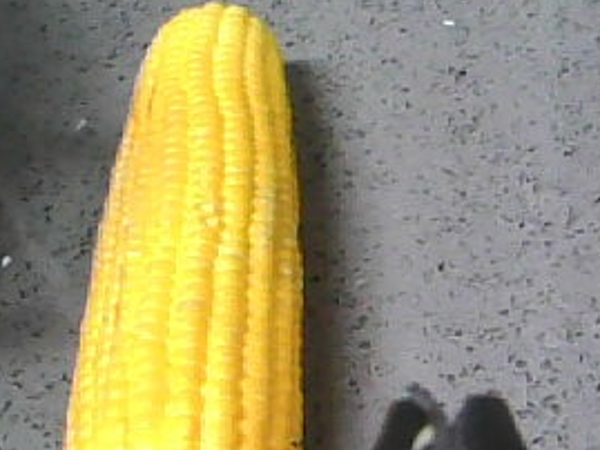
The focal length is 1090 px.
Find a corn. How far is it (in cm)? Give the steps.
Position in the image: (195, 281)
Opposite edges: (93, 278), (303, 287)
Apparent size = √((303 − 93)² + (287 − 278)²) = 210 px
Actual size ≈ 4.9 cm
Depth = focal length × actual size ÷ apparent size = 1090 × 4.9 ÷ 210 = 25.4 cm
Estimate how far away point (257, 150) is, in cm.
28.1
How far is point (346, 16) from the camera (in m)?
0.368
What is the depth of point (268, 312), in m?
0.253
